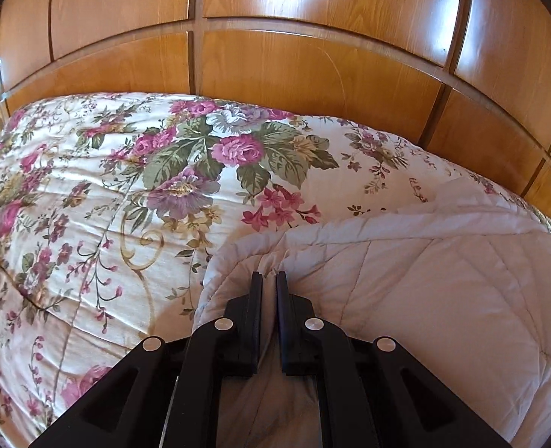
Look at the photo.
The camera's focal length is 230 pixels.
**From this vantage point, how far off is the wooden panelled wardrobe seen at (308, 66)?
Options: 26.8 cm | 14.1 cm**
26.8 cm

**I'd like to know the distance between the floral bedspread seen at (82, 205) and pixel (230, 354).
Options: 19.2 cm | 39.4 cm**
19.2 cm

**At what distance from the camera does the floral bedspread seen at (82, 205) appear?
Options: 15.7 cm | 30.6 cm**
15.7 cm

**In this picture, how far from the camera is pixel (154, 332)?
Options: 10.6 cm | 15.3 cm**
10.6 cm

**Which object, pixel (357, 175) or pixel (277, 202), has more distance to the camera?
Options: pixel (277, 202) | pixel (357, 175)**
pixel (357, 175)

